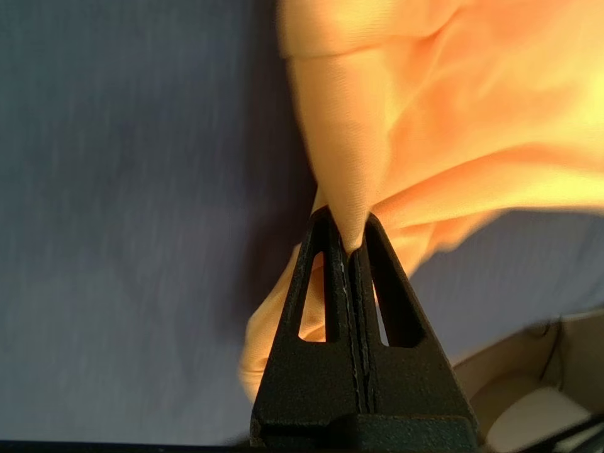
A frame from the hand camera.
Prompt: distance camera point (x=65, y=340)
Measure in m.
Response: Approx. 0.116m

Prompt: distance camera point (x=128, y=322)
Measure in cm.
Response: Approx. 12.2cm

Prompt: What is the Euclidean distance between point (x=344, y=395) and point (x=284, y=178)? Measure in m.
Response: Approx. 0.070m

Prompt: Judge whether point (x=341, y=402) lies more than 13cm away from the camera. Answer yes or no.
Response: No

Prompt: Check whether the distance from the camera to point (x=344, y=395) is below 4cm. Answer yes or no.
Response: No

